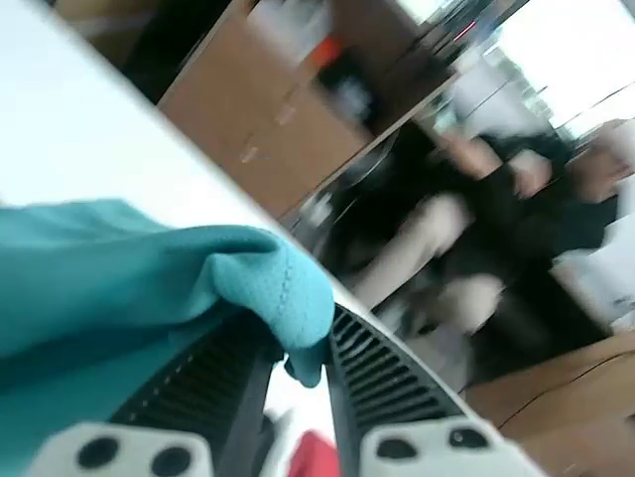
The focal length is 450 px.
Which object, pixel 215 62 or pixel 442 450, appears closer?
pixel 442 450

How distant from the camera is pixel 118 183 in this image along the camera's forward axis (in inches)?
17.83

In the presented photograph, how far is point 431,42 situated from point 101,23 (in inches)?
39.07

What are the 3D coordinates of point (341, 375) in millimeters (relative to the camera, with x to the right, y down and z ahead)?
(3, 31, 101)

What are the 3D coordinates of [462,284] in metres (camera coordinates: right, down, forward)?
(0.510, 0.173, 1.688)

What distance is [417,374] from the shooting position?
0.320 ft

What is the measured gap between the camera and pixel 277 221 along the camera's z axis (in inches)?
60.49

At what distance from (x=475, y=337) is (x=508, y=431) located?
0.731m

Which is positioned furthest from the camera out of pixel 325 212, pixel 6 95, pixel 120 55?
pixel 325 212

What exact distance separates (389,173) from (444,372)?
3.043 feet

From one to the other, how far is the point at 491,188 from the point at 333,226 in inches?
29.67

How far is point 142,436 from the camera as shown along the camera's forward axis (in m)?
0.073

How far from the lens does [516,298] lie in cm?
221.3

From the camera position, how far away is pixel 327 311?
12.5 centimetres

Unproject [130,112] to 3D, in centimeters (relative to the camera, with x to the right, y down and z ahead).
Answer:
(-22.8, -14.5, 51.9)

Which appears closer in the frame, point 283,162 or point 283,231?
point 283,162

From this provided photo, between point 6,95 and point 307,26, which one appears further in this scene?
point 307,26

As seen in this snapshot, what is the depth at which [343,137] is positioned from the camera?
1.332 meters

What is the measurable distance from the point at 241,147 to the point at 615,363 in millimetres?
1531

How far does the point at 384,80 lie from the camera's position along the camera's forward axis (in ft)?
4.665

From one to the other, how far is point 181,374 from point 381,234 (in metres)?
2.089

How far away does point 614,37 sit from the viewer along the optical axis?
256.7 centimetres

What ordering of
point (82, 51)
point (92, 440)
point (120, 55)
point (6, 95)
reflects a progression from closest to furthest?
point (92, 440)
point (6, 95)
point (82, 51)
point (120, 55)
